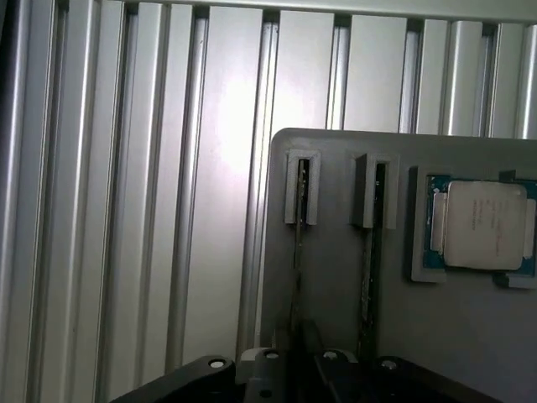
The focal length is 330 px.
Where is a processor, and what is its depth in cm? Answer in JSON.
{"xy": [485, 226], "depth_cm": 15.8}
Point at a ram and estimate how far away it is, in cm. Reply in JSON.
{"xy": [299, 227], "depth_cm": 15.7}
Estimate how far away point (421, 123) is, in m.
0.18
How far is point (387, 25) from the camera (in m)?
0.18
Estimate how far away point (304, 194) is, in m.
0.15
